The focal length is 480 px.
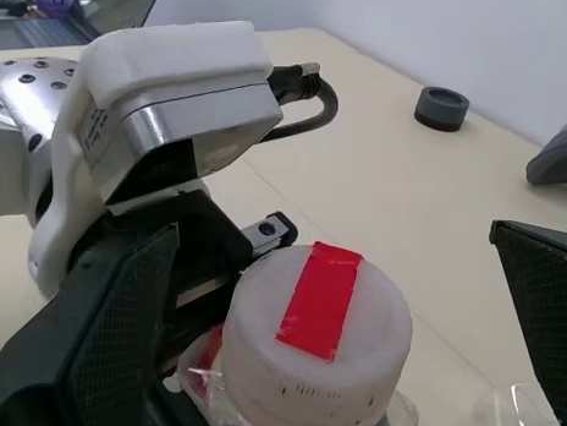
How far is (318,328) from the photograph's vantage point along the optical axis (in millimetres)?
94

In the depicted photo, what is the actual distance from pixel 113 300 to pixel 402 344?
6.0 cm

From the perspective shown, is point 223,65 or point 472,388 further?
point 472,388

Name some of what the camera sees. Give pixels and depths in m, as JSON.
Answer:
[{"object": "cap", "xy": [319, 347], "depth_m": 0.091}]

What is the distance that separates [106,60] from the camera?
9.6cm

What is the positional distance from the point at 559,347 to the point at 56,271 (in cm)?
13.6

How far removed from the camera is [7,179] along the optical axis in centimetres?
19.0

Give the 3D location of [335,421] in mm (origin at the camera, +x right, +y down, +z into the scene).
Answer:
(10, 40, 93)

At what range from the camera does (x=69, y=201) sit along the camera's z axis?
0.14 metres

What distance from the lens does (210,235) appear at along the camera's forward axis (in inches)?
5.66

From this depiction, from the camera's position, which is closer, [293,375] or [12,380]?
[12,380]

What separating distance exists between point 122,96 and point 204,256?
56mm

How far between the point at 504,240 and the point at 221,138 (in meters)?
0.07

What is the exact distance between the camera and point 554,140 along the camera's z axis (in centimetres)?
53.1

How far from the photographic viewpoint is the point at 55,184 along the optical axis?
14.0 cm

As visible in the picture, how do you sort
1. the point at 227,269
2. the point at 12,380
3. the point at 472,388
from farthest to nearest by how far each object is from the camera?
the point at 472,388 → the point at 227,269 → the point at 12,380

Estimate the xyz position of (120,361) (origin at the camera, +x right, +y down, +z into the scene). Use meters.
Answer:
(-0.024, 0.022, 0.072)

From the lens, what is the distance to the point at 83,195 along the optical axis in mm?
133
